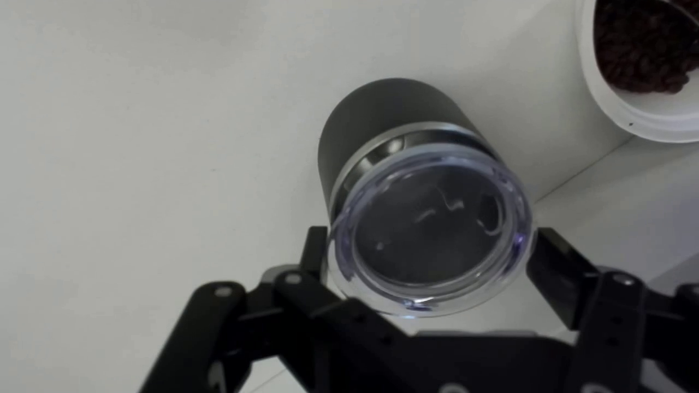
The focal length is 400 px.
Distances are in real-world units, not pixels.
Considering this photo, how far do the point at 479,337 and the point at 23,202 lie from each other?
1.020ft

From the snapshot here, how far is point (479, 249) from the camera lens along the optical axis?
17.3 cm

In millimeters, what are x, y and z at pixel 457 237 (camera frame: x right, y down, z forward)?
(45, 17, 170)

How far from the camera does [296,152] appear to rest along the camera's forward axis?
271 mm

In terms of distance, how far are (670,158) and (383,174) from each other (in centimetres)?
22.5

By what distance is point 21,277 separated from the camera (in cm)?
29.9

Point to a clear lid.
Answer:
(425,230)

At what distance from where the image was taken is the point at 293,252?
1.008ft

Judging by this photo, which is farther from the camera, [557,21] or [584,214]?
[584,214]

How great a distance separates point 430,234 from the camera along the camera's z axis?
0.168 metres

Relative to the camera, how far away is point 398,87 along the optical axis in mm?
231

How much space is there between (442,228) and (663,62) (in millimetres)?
203

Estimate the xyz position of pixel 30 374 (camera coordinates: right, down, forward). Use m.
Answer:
(-0.275, 0.151, 0.343)

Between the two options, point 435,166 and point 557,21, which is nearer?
point 435,166

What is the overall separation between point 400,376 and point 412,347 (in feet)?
0.033

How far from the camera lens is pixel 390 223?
0.163 metres

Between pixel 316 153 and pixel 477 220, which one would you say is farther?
pixel 316 153

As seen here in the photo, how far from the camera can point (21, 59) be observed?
0.765 ft
